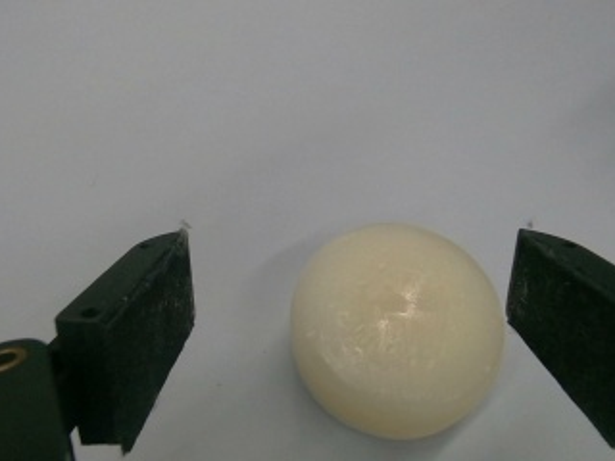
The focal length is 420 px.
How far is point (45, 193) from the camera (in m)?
0.19
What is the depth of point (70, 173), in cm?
19.4
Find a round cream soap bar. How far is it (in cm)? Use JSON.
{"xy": [398, 327], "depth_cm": 12.2}
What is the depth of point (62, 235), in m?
0.17
